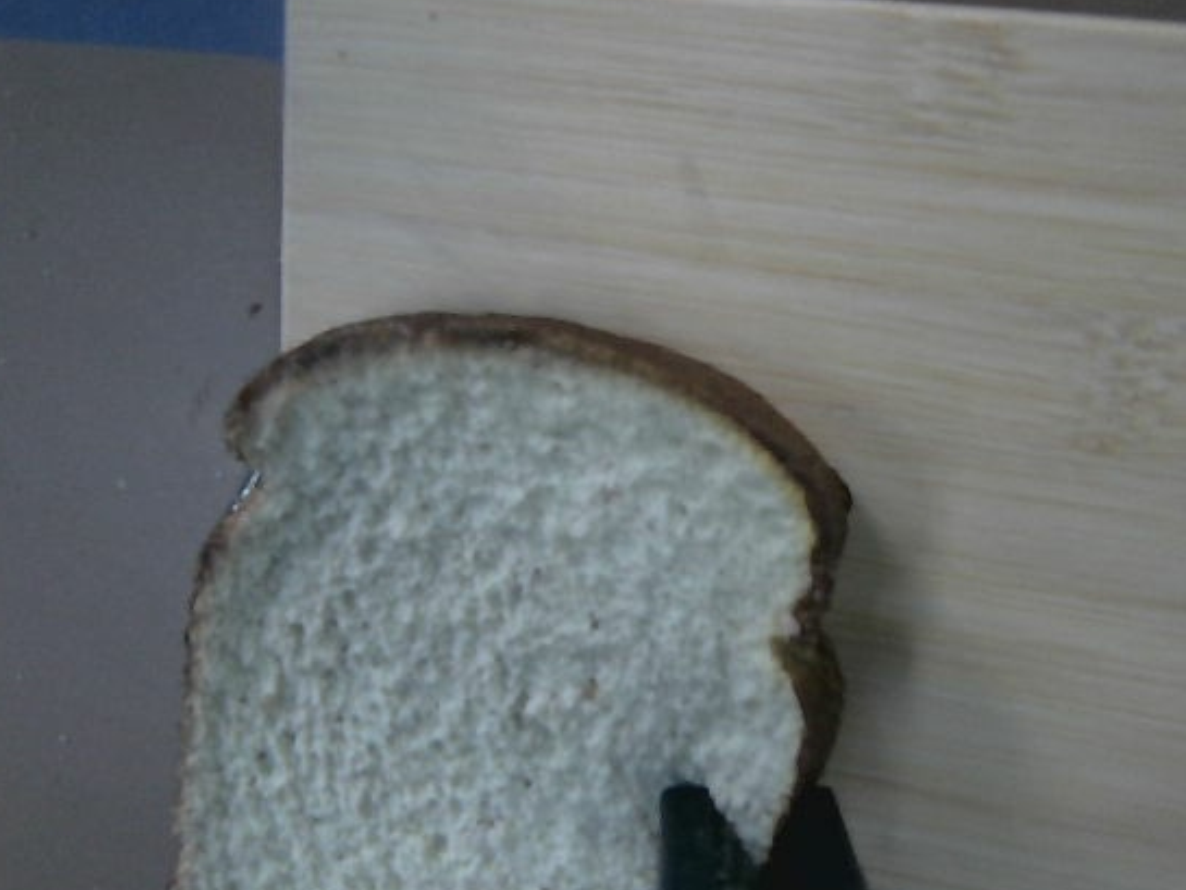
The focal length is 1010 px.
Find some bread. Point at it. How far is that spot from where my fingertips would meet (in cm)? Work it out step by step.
Where the fingertips would meet: pixel (746, 851), depth ≈ 16.0 cm
Bread: pixel (510, 597), depth ≈ 13.7 cm
Ahead = object depth - fingertip depth = 13.7 - 16.0 = -2.3 cm
Right of the fingertips ≈ -3.4 cm
Down from the fingertips ≈ -4.3 cm
Total distance = sqrt(ahead^2 + right^2 + down^2) = sqrt((-2.3)^2 + (-3.4)^2 + (-4.3)^2) = 5.9 cm
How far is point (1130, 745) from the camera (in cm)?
14.4
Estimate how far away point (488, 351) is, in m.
0.130
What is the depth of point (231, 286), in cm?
16.9
